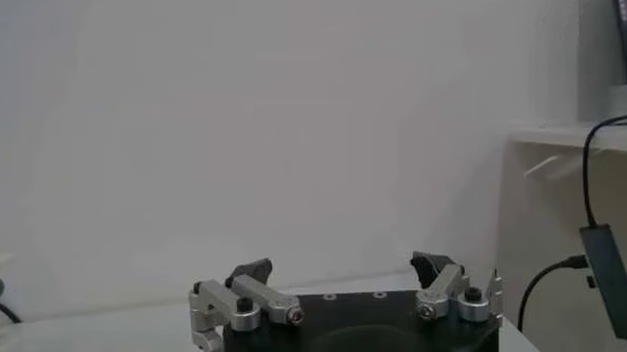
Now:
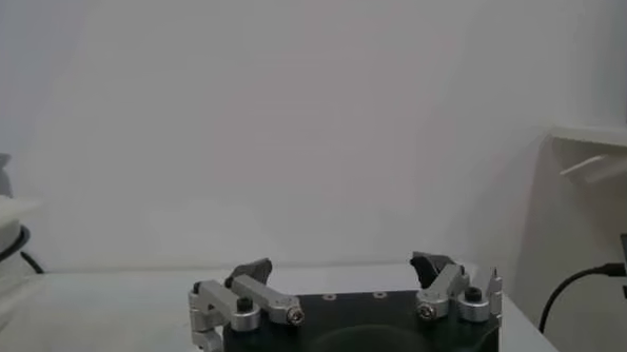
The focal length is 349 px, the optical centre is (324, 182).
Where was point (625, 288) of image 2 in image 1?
[588, 278]
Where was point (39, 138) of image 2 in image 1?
[9, 183]
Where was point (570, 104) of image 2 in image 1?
[525, 109]
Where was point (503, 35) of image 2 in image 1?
[457, 50]
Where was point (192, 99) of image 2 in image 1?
[165, 132]
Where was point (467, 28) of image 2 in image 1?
[423, 47]
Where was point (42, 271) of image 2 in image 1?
[20, 320]
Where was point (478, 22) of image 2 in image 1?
[433, 40]
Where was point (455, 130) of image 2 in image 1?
[422, 141]
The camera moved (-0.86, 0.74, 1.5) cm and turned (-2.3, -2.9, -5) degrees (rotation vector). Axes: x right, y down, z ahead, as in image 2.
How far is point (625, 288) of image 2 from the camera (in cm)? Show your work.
In image 1: (588, 278)
Lens distortion: small
With the camera's turn undone = (588, 278) rotated by (2.3, 2.9, 5) degrees = (604, 291)
Disparity in x = 604 − 625 = -21 px
Pixels from centre = 604 − 324 = 280 px
Depth = (focal length × move right − pixels from centre × move ahead) ÷ disparity = (349 × (-0.86) − 280 × 1.5) ÷ (-21) = (-300.14 − 420) ÷ (-21) = -720.14 ÷ (-21) = 34.3 cm
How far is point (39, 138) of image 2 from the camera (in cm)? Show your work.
In image 1: (9, 183)
Lens distortion: small
With the camera's turn undone = (9, 183) rotated by (2.3, 2.9, 5) degrees = (41, 144)
Disparity in y = 144 − 138 = 6 px, too small to triangulate
Depth ≈ 54.1 cm
